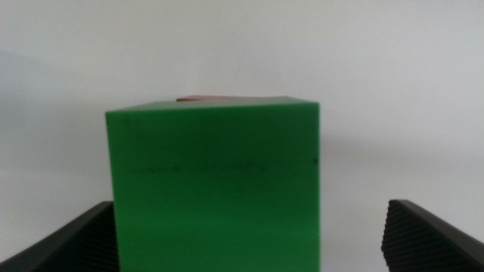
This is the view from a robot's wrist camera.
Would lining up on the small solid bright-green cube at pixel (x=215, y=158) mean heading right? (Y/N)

N

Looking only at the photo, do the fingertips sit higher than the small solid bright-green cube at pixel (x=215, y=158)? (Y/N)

N

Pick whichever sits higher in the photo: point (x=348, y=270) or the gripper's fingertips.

the gripper's fingertips

